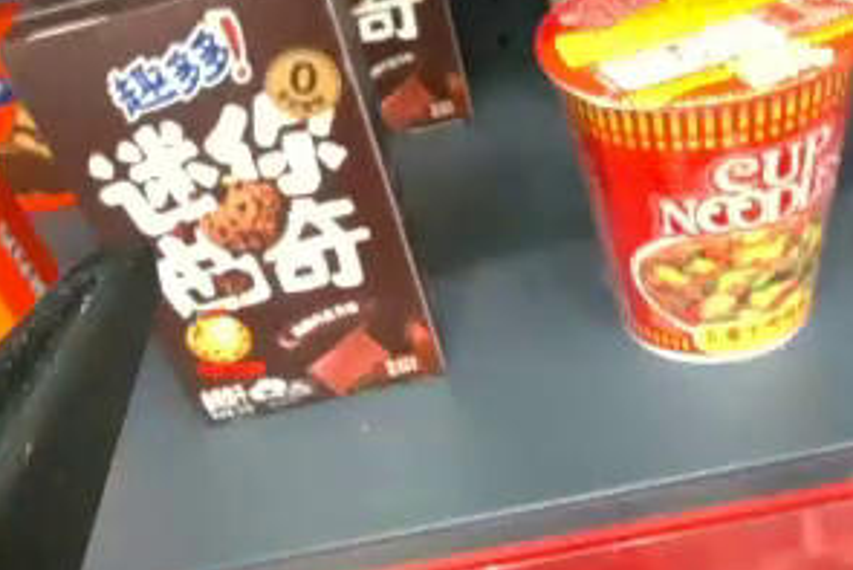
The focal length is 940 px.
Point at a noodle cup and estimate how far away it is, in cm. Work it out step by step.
Pixel: (698, 53)
Edge pixels: (590, 197), (848, 111)
Apparent size = sqrt((848 - 590)^2 + (197 - 111)^2) = 272 px
Actual size ≈ 7.3 cm
Depth = focal length * actual size / apparent size = 940 * 7.3 / 272 = 25.2 cm
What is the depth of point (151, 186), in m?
0.27
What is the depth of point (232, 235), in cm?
27.9
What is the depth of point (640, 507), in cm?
27.2
